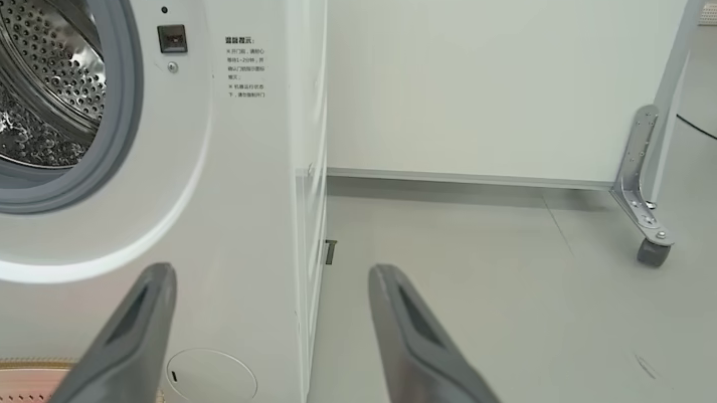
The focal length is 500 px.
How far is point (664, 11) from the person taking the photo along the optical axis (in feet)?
2.831

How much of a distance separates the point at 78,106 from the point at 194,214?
431 mm

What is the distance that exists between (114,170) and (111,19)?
130 millimetres

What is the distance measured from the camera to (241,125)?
14.56 inches

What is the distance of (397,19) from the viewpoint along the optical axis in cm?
86.7

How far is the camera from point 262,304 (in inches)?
18.08

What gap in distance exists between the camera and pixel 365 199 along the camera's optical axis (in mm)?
1060

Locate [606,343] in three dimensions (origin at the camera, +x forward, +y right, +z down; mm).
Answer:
(753, 338, 199)

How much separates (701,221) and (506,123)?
42.4 centimetres

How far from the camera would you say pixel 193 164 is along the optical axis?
0.401 metres

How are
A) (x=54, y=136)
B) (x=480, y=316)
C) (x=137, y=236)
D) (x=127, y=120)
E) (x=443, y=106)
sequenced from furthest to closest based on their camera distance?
(x=443, y=106) > (x=480, y=316) > (x=54, y=136) > (x=137, y=236) > (x=127, y=120)

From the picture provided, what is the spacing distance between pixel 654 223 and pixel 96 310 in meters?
0.896

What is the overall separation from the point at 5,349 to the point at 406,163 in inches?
29.92

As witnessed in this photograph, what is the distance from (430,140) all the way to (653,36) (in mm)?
366

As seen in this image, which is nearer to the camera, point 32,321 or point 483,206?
point 32,321

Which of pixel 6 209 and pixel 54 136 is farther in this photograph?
pixel 54 136

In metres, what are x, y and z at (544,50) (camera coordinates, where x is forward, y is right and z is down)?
(0.898, 0.294, -0.244)

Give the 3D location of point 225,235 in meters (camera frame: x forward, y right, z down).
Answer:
(0.419, -0.116, 0.030)

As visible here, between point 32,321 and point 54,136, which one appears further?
point 54,136

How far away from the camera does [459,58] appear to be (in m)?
0.905

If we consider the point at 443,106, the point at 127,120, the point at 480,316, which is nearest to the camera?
the point at 127,120

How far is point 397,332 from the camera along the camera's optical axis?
8.9 cm

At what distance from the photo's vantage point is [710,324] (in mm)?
805
